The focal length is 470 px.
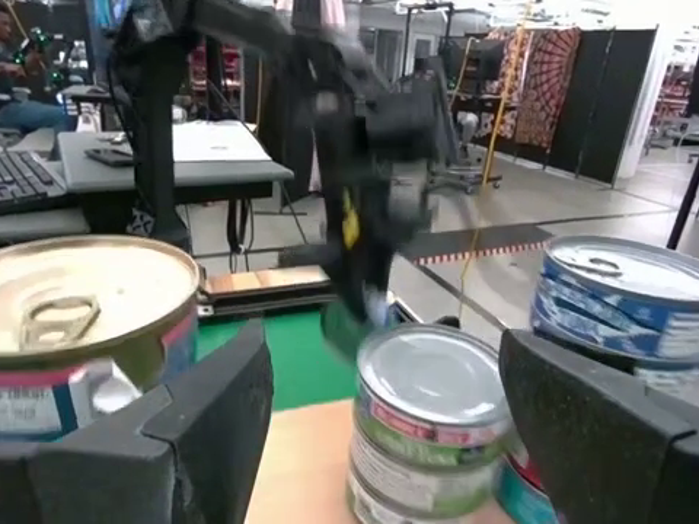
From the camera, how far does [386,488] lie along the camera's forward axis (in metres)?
0.240

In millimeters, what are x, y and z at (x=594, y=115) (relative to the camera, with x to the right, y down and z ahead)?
(2762, -1650, 5300)

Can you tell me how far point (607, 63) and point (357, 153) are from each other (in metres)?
5.788

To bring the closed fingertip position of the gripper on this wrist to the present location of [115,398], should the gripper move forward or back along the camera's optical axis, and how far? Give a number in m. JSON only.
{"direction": "forward", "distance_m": 0.025}

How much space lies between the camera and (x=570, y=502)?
80mm

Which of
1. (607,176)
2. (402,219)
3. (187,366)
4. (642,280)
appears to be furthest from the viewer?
(607,176)

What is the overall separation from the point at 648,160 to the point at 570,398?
6.925 m

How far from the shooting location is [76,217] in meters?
0.906

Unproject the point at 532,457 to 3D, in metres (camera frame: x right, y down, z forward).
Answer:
(0.036, 0.038, 0.092)

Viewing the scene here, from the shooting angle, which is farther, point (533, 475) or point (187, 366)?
point (533, 475)

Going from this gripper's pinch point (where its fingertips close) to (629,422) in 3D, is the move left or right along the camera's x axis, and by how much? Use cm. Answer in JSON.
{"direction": "right", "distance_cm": 2.9}

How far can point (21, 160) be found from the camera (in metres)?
1.178

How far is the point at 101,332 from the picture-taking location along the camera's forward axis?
136 mm

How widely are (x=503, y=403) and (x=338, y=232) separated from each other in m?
0.259

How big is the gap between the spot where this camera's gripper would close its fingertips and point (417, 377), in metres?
0.139

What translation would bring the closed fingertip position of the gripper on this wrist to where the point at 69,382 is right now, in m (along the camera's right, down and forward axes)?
(-0.088, 0.015, 0.021)

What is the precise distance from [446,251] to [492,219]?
932 millimetres

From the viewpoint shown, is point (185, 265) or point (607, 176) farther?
point (607, 176)

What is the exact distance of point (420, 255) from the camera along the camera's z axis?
10.717 ft

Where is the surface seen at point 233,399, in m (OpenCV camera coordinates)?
(-0.019, 0.022, 0.076)

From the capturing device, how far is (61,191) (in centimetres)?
95.8

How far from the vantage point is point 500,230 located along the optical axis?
379.0cm

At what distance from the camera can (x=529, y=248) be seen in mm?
3495

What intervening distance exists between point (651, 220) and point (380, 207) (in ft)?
15.669

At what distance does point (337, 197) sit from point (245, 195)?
2.337 feet

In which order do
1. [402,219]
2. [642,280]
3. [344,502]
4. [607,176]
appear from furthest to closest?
[607,176] → [402,219] → [344,502] → [642,280]

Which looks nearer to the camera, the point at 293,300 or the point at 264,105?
the point at 293,300
